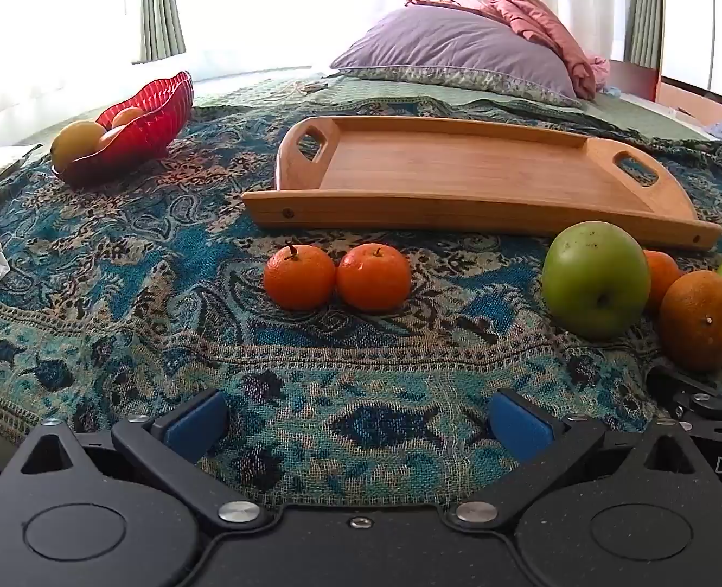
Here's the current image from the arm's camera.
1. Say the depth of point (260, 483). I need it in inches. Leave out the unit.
4.8
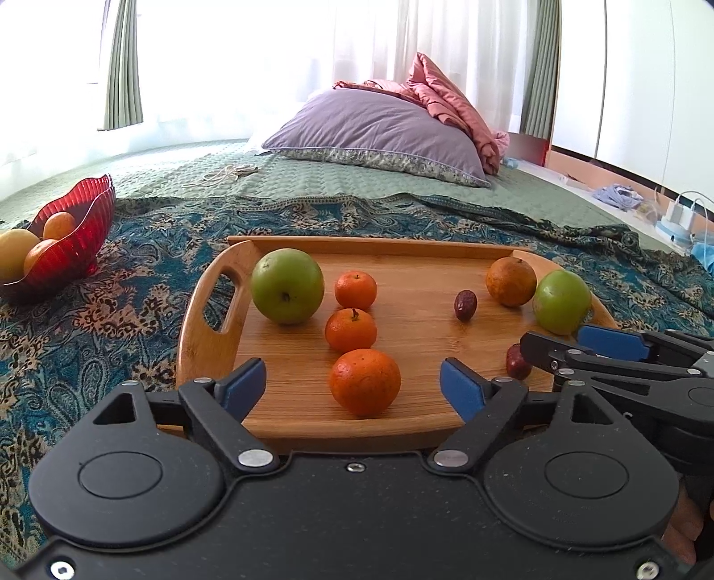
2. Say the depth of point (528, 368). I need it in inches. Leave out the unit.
8.2
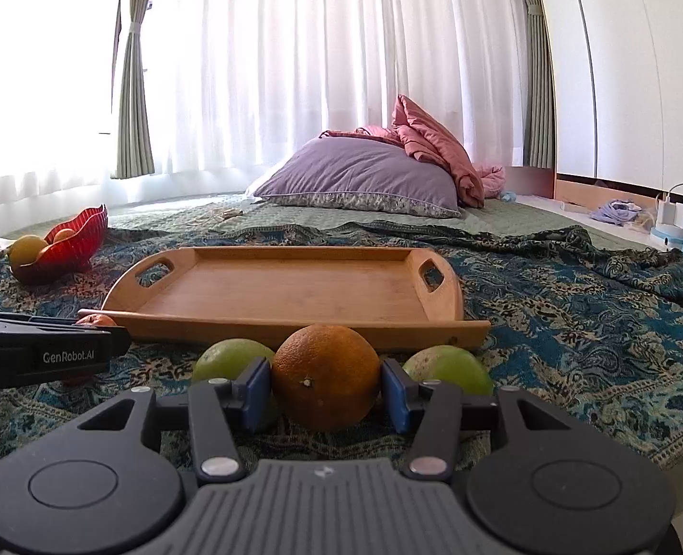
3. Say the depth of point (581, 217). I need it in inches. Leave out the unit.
39.8
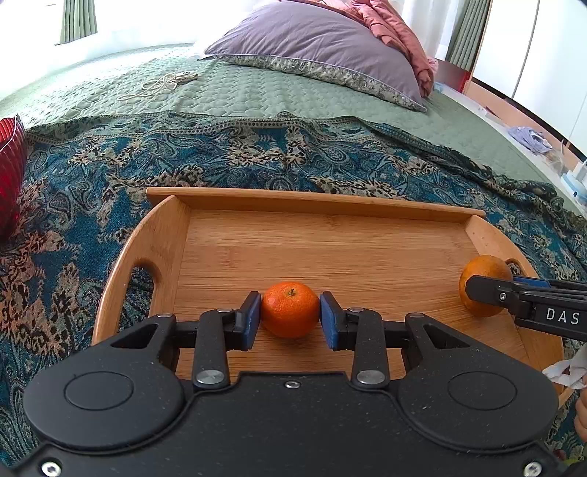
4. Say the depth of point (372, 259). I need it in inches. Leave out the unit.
8.7
